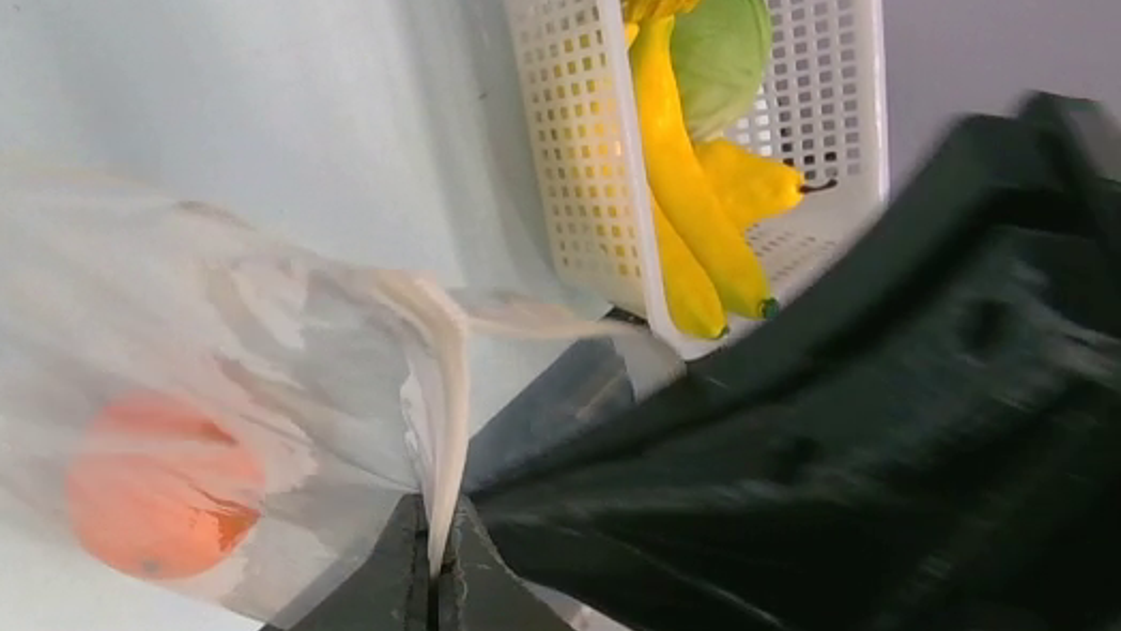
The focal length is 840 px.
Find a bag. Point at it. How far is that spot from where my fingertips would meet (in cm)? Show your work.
Where the fingertips would meet: at (433, 512), depth ≈ 14.9 cm
Bag: at (9, 300), depth ≈ 31.9 cm
Ahead = object depth − fingertip depth = 31.9 − 14.9 = 17.0 cm
Right of the fingertips ≈ -16.5 cm
Down from the fingertips ≈ -6.1 cm
Straight-line distance = √(ahead² + right² + down²) = √(17.0² + (-16.5)² + (-6.1)²) = 24.5 cm
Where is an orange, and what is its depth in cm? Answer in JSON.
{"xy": [159, 486], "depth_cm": 32.8}
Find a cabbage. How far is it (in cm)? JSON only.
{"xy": [726, 41], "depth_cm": 45.5}
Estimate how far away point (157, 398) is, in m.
0.327
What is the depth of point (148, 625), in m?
0.382
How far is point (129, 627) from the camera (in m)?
0.376
